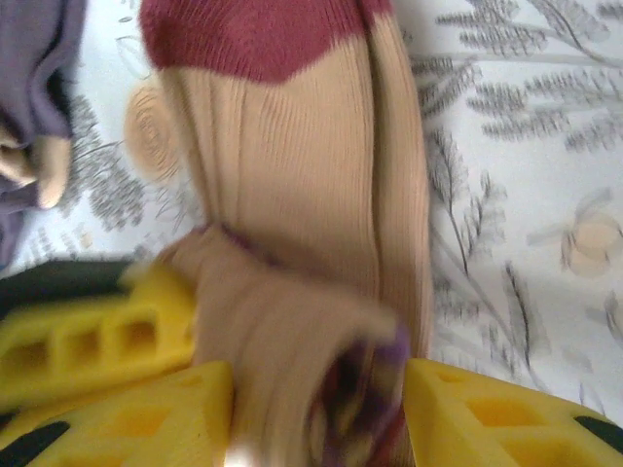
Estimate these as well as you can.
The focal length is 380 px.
nearer to lens (the point at [511, 408] / the point at [203, 109]): the point at [511, 408]
the point at [364, 150] distance from lens: 10.1 cm
the point at [364, 150]–the point at [203, 109] distance: 6.0 cm
range to the point at [91, 255]: 21.6 cm
Distance (the point at [215, 134], the point at [472, 414]): 10.8 cm
measured distance the point at [511, 408] to the point at [216, 67]: 12.0 cm
the point at [216, 67] depth: 12.0 cm
